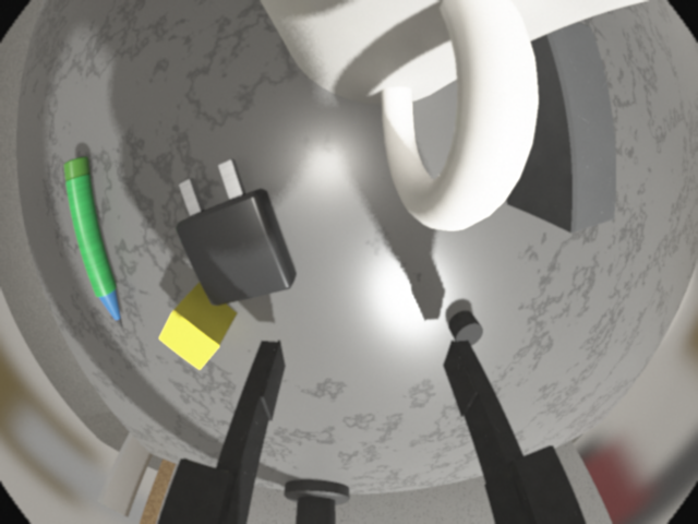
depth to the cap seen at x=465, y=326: 0.120 m
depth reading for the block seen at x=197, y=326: 0.101 m
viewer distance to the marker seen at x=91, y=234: 0.094 m
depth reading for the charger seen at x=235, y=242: 0.098 m
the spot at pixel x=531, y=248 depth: 0.118 m
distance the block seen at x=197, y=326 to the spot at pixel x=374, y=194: 0.100 m
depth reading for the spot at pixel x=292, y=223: 0.110 m
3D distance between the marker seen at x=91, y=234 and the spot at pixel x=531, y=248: 0.253 m
